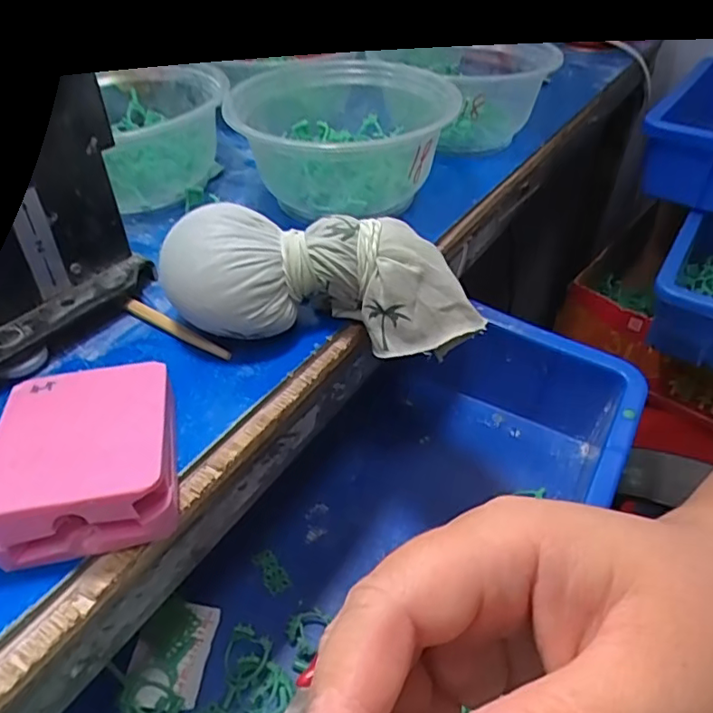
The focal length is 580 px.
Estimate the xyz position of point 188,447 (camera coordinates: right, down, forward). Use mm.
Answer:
(-65, 35, 225)

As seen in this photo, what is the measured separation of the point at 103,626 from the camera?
20.5 centimetres

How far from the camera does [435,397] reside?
42.8 centimetres

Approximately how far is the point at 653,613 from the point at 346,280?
7.03 inches

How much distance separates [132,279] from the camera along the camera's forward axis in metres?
0.286

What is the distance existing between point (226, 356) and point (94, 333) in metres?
0.069

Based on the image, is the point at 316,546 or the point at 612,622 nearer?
the point at 612,622

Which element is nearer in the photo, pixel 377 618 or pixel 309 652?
pixel 377 618

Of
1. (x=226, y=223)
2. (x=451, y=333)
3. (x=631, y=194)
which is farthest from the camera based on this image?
(x=631, y=194)

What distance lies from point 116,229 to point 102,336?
5.3 cm

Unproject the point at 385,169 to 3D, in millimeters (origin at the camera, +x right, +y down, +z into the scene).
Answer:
(17, -108, 338)

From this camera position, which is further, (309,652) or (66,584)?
(309,652)

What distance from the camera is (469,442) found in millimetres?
406

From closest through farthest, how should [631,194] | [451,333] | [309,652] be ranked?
1. [451,333]
2. [309,652]
3. [631,194]

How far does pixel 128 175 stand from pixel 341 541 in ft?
0.841

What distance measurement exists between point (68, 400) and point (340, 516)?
0.630 ft

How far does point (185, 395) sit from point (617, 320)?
1.615 ft

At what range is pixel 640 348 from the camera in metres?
0.598

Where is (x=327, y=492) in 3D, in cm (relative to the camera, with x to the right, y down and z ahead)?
(-1.8, 8.6, 36.8)

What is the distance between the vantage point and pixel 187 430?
0.765ft

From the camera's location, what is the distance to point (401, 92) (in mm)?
387

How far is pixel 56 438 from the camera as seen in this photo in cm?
20.0

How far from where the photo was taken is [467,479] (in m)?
0.384
